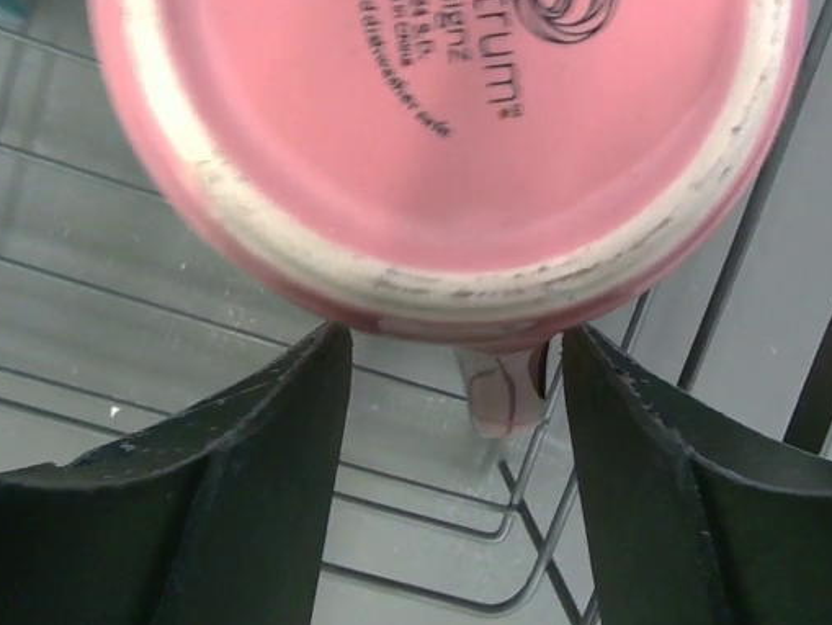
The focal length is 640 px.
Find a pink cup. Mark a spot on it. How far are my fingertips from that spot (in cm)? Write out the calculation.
Where the fingertips would meet: pixel (456, 334), depth ≈ 14.9 cm
Pink cup: pixel (440, 62), depth ≈ 7.4 cm
Ahead = object depth - fingertip depth = 7.4 - 14.9 = -7.5 cm
Right of the fingertips ≈ 0.0 cm
Down from the fingertips ≈ -4.1 cm
Total distance = √(ahead² + right² + down²) = √((-7.5)² + 0.0² + (-4.1)²) = 8.5 cm
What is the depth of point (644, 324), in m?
0.225
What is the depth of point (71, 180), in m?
0.199
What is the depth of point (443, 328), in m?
0.077
